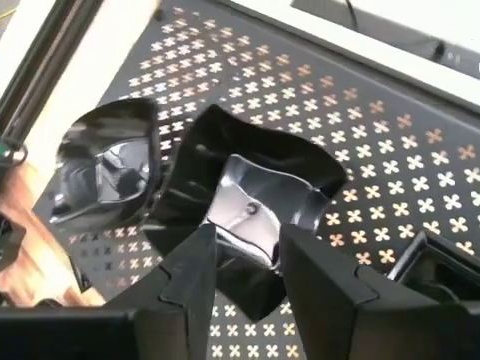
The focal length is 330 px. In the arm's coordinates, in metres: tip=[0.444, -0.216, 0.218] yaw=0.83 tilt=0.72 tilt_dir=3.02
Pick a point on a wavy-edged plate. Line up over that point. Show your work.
Wavy-edged plate: at (245, 200)
Where the gripper would land: (306, 240)
Offset right in the picture: about -0.025 m
Offset up in the picture: about 0.021 m
Picture right, in the arm's axes = (cos(yaw), sin(yaw)) = (cos(0.83), sin(0.83)) = (0.675, 0.738)
Picture up, in the arm's axes = (-sin(yaw), cos(yaw)) = (-0.738, 0.675)
Move = offset right * picture right + offset up * picture up = -0.025 * (0.675, 0.738) + 0.021 * (-0.738, 0.675) = (-0.032, -0.004) m
New position = tip + move = (0.444, -0.216) + (-0.032, -0.004) = (0.412, -0.220) m
Distance to move = sqrt((-0.032)^2 + (-0.004)^2) = 0.032 m
Lined up to begin with (within 0.02 m)? 0.032 >= 0.02, so no
